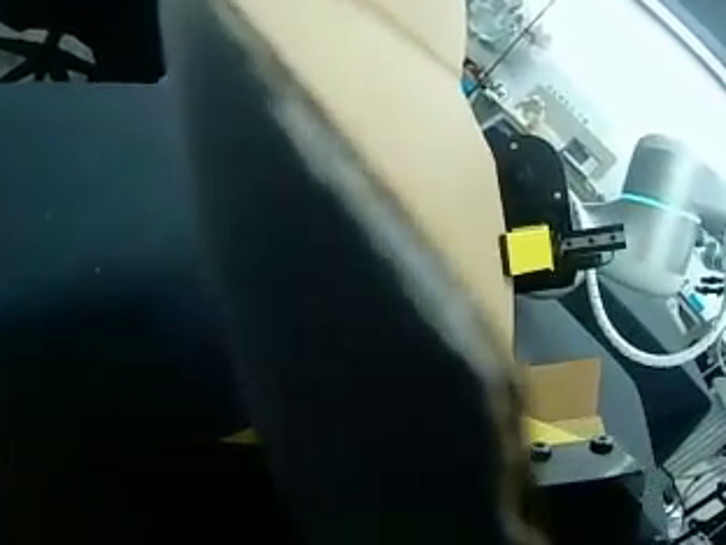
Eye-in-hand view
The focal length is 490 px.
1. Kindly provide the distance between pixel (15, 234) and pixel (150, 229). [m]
0.09 m.
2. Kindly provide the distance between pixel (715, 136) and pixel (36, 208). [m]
5.09 m.
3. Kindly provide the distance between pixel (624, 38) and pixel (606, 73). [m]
0.41 m.
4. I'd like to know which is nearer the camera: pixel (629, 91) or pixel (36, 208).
Pixel (36, 208).
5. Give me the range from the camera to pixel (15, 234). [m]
0.21 m.
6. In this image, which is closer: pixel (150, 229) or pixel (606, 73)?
Pixel (150, 229).
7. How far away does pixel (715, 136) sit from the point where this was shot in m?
3.68 m.
